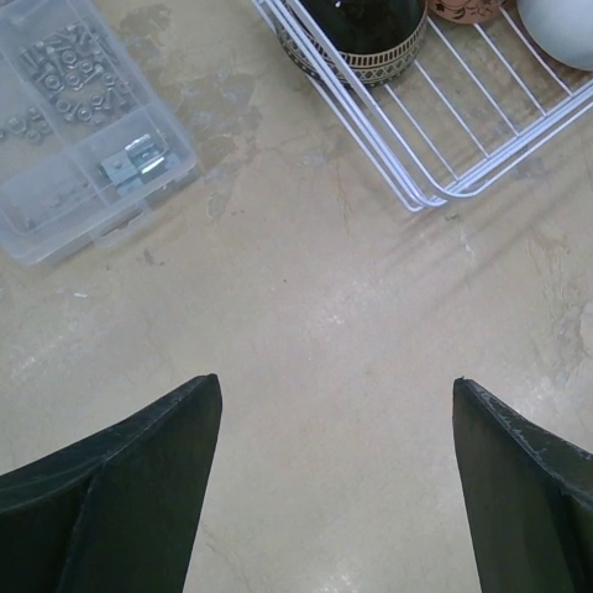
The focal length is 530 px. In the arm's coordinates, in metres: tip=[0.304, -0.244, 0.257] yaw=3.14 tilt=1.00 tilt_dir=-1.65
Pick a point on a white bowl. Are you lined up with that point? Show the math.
White bowl: pixel (588, 31)
Going straight down, the gripper lands at: (309, 384)
Offset right in the image ~ 0.194 m
Offset up in the image ~ 0.251 m
Image right, in the arm's axes = (cos(yaw), sin(yaw)) = (cos(3.14), sin(3.14)) = (-1.000, 0.002)
Image up, in the arm's axes = (-sin(yaw), cos(yaw)) = (-0.002, -1.000)
Move = offset right * image right + offset up * image up = 0.194 * (-1.000, 0.002) + 0.251 * (-0.002, -1.000) = (-0.195, -0.251) m
New position = tip + move = (0.304, -0.244) + (-0.195, -0.251) = (0.109, -0.495) m
Distance to move = sqrt((-0.195)**2 + (-0.251)**2) = 0.318 m
Lined up (within 0.02 m)? 0.318 >= 0.02, so no
